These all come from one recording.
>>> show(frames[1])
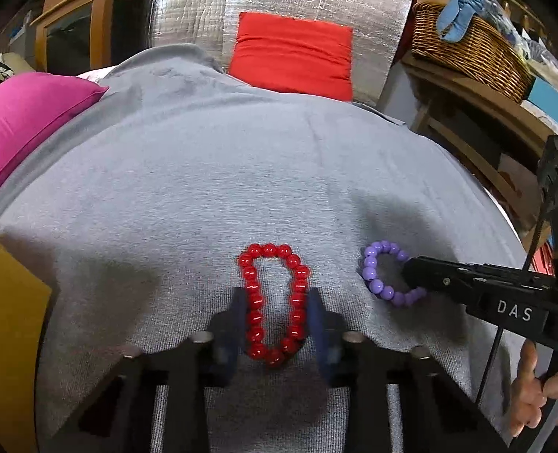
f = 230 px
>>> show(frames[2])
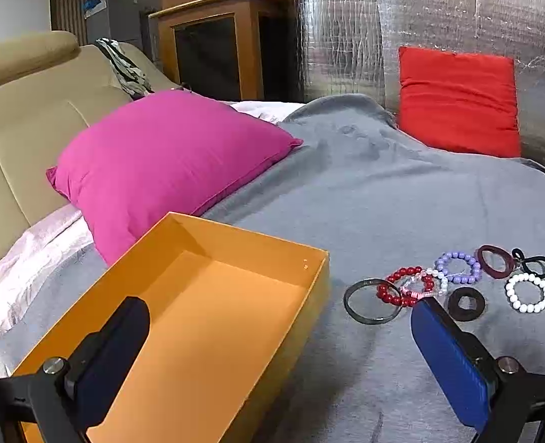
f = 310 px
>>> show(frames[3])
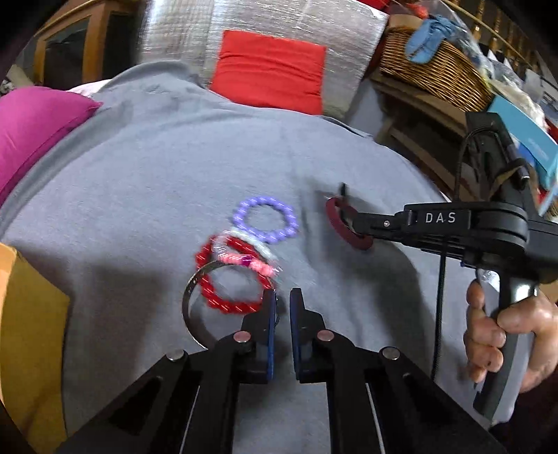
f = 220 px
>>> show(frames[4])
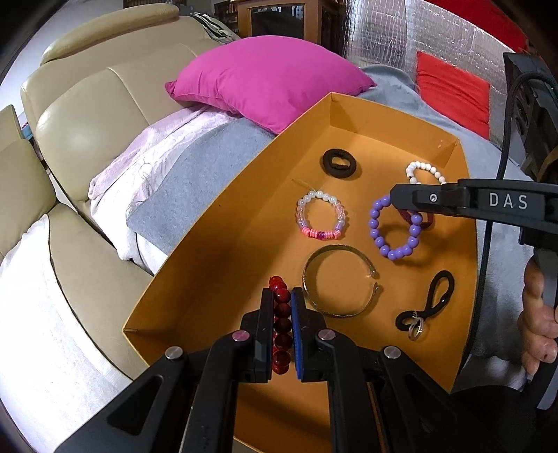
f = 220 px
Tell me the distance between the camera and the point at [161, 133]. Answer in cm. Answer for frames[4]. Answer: 35.8
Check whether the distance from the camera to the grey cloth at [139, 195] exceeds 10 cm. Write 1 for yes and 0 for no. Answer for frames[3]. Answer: 1
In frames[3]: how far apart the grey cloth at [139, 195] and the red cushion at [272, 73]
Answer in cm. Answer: 65.9
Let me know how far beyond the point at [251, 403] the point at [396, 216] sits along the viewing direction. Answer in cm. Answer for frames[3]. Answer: 4.8
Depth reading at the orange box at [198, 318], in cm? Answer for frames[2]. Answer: 29.9
